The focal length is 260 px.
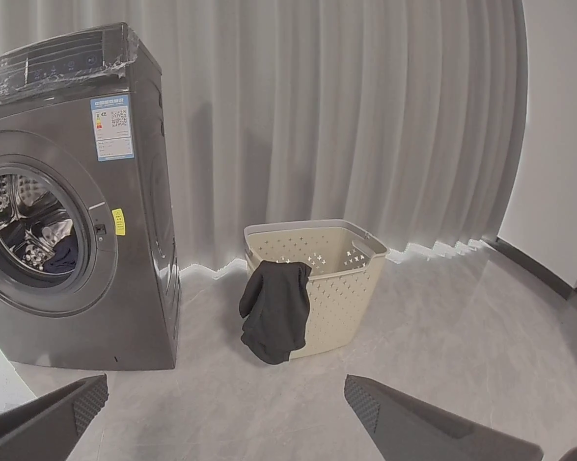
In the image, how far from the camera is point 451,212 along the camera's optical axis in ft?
5.019

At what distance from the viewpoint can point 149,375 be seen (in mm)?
589

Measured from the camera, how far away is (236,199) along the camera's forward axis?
1.109 metres

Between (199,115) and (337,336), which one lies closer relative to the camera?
(337,336)

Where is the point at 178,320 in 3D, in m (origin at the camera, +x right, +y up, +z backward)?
(-0.361, -0.303, -0.766)

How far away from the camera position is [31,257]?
55.0 cm

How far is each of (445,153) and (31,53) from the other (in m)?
1.685

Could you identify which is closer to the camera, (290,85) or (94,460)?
(94,460)

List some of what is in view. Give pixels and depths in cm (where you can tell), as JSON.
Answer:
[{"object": "pleated white curtain", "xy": [337, 51], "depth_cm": 91.7}, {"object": "basket", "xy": [327, 268]}]

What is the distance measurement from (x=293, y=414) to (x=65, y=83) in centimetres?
87.4

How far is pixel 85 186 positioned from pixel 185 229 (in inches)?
27.00

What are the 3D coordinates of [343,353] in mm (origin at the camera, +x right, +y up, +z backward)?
(194, -395, -792)

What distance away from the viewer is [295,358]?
29.47 inches

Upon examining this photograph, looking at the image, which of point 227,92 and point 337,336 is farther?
point 227,92

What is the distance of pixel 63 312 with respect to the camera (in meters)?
0.439

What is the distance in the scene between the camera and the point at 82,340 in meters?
0.482

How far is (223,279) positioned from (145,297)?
0.609 meters

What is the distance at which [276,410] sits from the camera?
57.7 centimetres
